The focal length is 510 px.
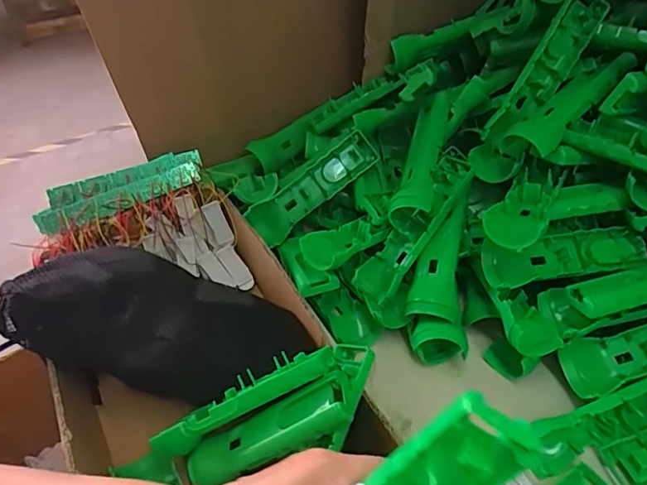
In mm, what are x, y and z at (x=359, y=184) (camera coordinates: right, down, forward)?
(39, -63, 568)

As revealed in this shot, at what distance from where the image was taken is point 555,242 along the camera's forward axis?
18.63 inches

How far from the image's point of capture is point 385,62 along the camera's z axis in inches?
24.24

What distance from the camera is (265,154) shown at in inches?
24.58

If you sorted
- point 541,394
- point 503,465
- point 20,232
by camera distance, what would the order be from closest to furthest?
point 503,465, point 541,394, point 20,232

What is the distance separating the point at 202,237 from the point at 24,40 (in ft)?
4.607

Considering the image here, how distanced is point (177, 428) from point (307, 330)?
0.452ft

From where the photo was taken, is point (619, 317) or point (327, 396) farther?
point (619, 317)

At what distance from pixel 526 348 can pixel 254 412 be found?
0.791 ft

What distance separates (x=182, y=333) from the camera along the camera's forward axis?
43.3 cm

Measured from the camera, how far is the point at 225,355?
460mm

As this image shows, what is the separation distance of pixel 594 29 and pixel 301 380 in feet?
1.298

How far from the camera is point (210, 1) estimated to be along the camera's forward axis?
0.503 metres

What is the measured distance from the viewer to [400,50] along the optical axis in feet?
1.875

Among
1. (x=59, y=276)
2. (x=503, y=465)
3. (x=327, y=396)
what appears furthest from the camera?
(x=59, y=276)

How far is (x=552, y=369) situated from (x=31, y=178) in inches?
55.31

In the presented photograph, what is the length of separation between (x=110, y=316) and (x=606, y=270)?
436mm

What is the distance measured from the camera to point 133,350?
42.3cm

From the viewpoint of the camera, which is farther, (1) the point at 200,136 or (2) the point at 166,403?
(1) the point at 200,136

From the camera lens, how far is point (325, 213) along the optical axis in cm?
59.6

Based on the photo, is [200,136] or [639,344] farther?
[200,136]

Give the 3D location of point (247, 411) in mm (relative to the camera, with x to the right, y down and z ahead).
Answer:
(-60, 134, 406)

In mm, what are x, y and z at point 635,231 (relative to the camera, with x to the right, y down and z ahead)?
(275, -10, 457)
